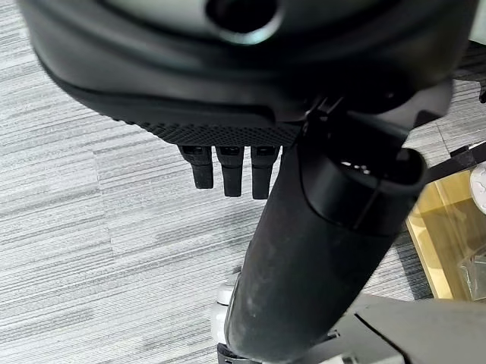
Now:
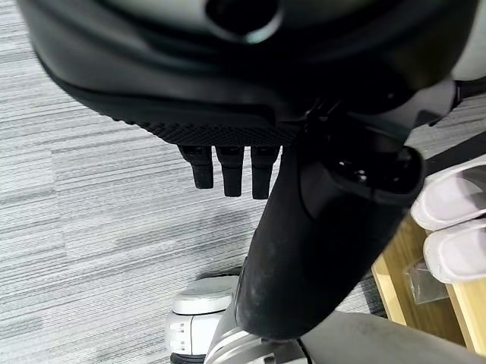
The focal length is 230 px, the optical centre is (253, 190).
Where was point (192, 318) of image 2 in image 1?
hidden
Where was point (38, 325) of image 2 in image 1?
[89, 315]
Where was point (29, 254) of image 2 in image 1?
[79, 249]
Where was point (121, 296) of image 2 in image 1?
[164, 288]
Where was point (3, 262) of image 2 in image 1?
[56, 257]
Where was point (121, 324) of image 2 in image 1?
[164, 315]
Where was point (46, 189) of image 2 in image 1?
[91, 188]
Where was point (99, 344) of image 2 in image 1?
[145, 334]
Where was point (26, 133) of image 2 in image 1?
[69, 136]
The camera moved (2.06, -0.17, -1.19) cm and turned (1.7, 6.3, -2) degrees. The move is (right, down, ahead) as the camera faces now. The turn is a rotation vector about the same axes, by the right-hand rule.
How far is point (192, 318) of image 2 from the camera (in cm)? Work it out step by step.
In image 1: hidden, so can't triangulate
Depth ≈ 35.4 cm
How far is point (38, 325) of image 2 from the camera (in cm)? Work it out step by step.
In image 1: (89, 315)
Lens distortion: small
With the camera's turn undone = (89, 315) rotated by (-1.7, -6.3, 2) degrees = (39, 329)
Disparity in y = 329 − 325 = 4 px, too small to triangulate
Depth ≈ 47.8 cm
